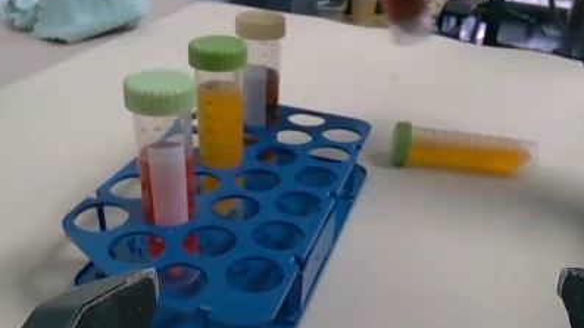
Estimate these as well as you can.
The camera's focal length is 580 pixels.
Query: how wide would u say the green cap at pixel [161, 93] is
Result: roughly 3.3cm
